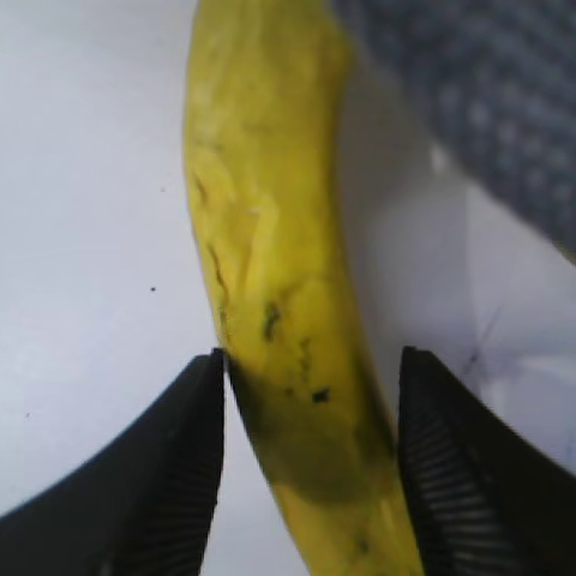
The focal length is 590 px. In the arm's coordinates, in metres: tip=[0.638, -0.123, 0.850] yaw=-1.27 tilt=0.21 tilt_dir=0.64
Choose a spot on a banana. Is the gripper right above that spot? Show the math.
Banana: pixel (277, 216)
Going straight down, the gripper lands at: (309, 389)
Gap right in the picture ~ -0.005 m
Gap up in the picture ~ 0.037 m
Picture right, in the arm's axes = (cos(yaw), sin(yaw)) = (cos(-1.27), sin(-1.27)) = (0.296, -0.955)
Picture up, in the arm's axes = (-sin(yaw), cos(yaw)) = (0.955, 0.296)
Move = gap right * picture right + gap up * picture up = -0.005 * (0.296, -0.955) + 0.037 * (0.955, 0.296) = (0.034, 0.016) m
Goal = tip + move = (0.638, -0.123) + (0.034, 0.016) = (0.672, -0.107) m
Distance to move = sqrt(0.034**2 + 0.016**2) = 0.038 m
Lined up (within 0.02 m)? 0.038 >= 0.02, so no
